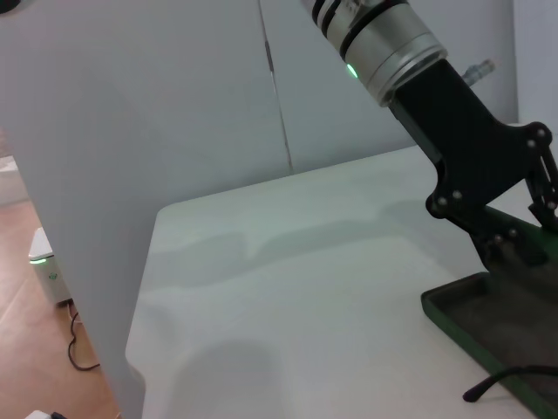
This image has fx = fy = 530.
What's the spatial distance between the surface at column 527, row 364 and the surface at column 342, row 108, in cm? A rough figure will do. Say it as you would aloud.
fifty centimetres
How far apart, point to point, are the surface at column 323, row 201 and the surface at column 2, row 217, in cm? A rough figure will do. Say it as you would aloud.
two hundred eighty-eight centimetres
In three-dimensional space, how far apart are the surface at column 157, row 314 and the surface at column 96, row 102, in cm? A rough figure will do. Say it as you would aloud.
thirty-four centimetres
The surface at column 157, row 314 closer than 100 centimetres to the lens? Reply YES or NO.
YES
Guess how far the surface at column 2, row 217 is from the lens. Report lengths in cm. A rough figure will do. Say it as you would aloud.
three hundred four centimetres
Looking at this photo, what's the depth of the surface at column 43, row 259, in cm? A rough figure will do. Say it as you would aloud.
two hundred three centimetres
